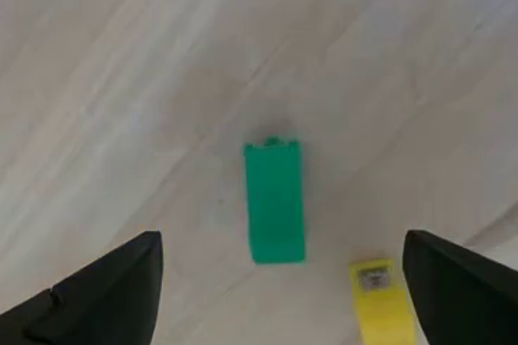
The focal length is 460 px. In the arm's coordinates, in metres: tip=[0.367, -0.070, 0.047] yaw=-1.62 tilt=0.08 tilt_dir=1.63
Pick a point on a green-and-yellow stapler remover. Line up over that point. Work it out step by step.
Green-and-yellow stapler remover: at (275, 202)
Spot straight below the gripper: (281, 193)
Offset right in the picture ≈ -0.002 m
Offset up in the picture ≈ -0.004 m
Picture right, in the arm's axes = (cos(yaw), sin(yaw)) = (cos(-1.62), sin(-1.62)) = (-0.049, -0.999)
Picture up, in the arm's axes = (-sin(yaw), cos(yaw)) = (0.999, -0.049)
Move = offset right × picture right + offset up × picture up = -0.002 × (-0.049, -0.999) + (-0.004) × (0.999, -0.049) = (-0.004, 0.002) m
Target = tip + move = (0.367, -0.070) + (-0.004, 0.002) = (0.363, -0.068) m
Distance to move = √((-0.004)² + 0.002²) = 0.004 m
Already lined up (within 0.02 m)? 0.004 < 0.02, so yes
